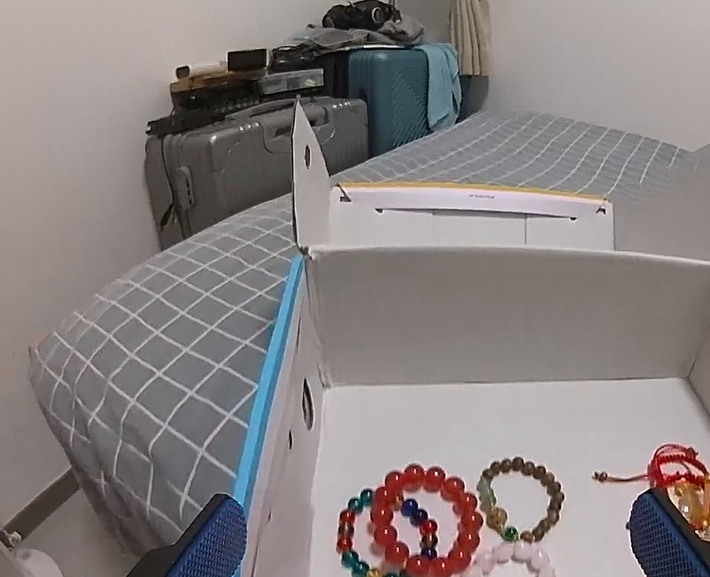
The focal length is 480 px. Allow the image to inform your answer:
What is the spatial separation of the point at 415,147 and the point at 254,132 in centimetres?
39.8

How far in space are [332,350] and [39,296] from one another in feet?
2.58

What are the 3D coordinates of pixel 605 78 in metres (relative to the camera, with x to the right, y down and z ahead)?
(0.665, -0.629, 1.131)

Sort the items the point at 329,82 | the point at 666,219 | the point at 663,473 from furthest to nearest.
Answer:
1. the point at 329,82
2. the point at 666,219
3. the point at 663,473

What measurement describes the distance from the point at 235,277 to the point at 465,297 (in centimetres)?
29.7

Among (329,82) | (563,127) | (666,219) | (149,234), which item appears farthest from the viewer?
(563,127)

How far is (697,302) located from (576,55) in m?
1.14

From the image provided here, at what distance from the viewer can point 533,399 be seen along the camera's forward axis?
0.35 meters

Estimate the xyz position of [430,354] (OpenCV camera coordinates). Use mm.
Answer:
(57, 50, 354)

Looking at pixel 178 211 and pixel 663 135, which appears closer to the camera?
pixel 178 211

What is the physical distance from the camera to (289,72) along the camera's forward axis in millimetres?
1022

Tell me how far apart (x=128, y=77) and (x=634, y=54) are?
48.77 inches

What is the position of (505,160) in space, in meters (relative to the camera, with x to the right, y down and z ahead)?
(0.325, -0.296, 1.015)

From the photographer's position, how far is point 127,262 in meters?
0.96

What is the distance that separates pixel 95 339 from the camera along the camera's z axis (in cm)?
45.5

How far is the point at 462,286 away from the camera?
0.32 meters

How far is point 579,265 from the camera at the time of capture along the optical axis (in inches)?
12.21

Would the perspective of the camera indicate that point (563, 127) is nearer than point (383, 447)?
No

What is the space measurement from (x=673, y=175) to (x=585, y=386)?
0.796 ft

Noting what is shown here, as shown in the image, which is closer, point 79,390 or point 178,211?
point 79,390

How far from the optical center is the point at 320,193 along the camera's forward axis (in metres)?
0.45

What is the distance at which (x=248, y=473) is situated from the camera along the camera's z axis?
17.1 centimetres

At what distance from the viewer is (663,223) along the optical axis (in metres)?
0.42
